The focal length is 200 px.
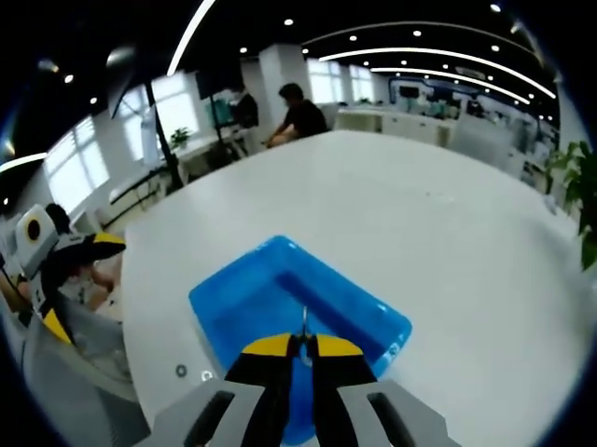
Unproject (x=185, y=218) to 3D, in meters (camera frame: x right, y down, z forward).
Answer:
(-0.278, -0.045, 0.414)

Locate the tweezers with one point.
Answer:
(303, 325)

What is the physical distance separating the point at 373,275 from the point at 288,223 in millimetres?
168

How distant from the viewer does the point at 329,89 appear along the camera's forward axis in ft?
12.291

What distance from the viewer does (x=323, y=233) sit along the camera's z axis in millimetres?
299

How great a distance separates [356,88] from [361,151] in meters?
5.169

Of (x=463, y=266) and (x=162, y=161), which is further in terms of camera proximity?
(x=162, y=161)

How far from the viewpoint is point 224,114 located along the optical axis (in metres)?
1.392

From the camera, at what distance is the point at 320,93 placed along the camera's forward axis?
367.4cm

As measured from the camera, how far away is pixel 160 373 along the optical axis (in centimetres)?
14.0

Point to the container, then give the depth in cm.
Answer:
[280, 289], 22.4 cm

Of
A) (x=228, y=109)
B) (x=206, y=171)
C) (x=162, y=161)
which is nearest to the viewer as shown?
(x=162, y=161)

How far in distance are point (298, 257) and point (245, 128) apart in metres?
2.153

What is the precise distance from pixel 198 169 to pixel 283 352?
2.554m

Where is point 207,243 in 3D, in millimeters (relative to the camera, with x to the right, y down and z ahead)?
(-164, 11, 320)

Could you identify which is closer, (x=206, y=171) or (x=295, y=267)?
(x=295, y=267)

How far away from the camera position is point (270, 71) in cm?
259.7

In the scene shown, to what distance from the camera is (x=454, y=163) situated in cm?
50.2

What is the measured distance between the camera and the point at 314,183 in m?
0.445
